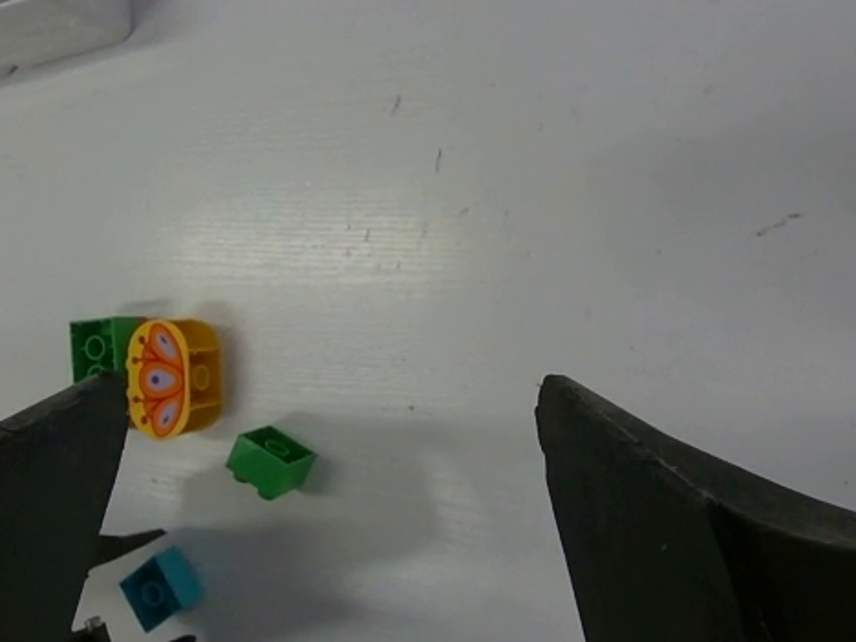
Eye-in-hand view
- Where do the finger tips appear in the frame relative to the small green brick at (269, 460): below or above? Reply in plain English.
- The finger tips appear above the small green brick at (269, 460) in the frame.
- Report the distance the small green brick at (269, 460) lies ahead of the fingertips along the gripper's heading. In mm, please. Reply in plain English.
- 84 mm from the fingertips.
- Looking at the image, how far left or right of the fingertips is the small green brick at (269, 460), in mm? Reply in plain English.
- Should be 37 mm to the left.
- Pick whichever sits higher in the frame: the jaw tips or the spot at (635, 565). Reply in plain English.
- In the frame, the jaw tips appear higher than the spot at (635, 565).
